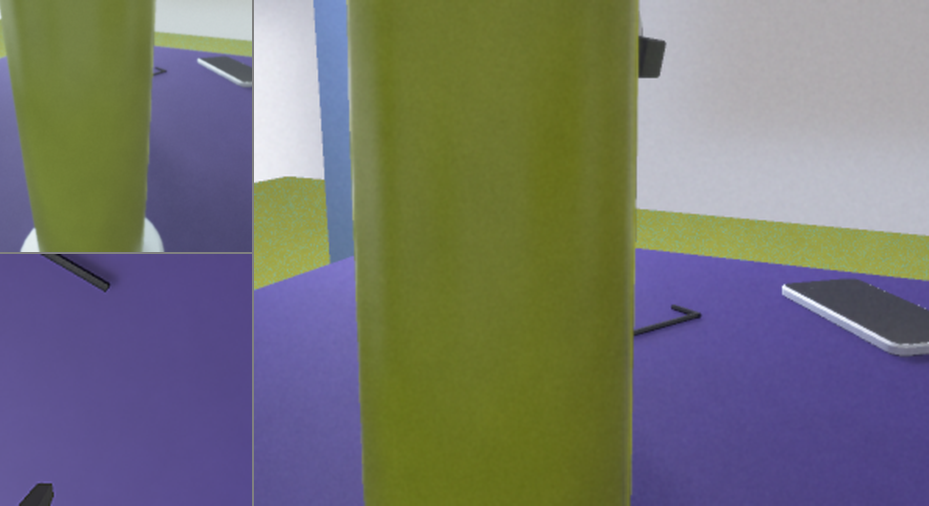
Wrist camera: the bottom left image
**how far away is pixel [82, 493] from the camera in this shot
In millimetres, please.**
About 189 mm.

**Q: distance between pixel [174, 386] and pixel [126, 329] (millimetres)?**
About 33 mm.

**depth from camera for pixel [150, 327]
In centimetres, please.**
About 17.0 cm.

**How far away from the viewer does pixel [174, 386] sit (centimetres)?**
About 17.5 cm.

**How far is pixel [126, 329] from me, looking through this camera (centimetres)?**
About 17.0 cm.

